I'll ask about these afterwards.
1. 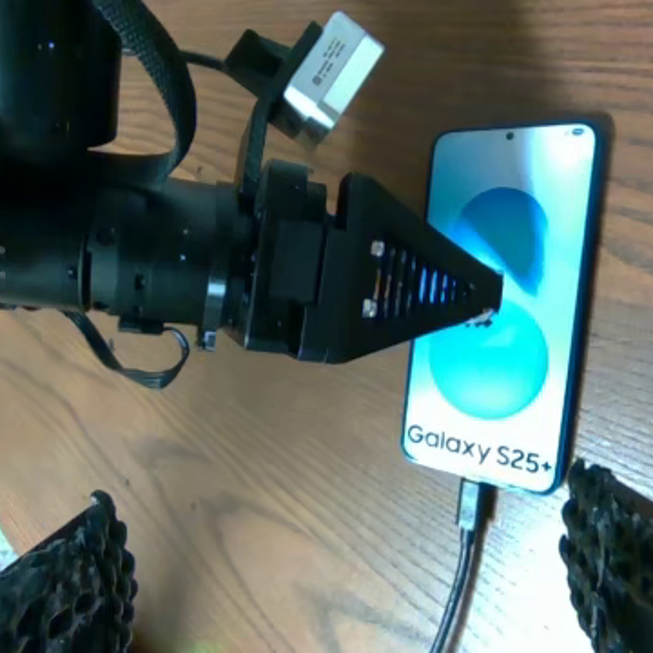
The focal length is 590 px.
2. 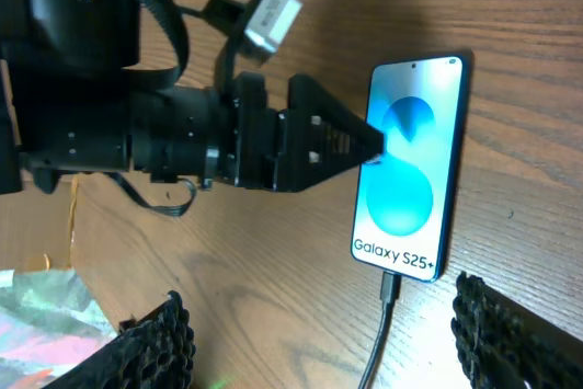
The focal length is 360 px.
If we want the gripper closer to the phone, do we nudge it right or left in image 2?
Right.
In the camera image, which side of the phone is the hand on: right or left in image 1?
Left.
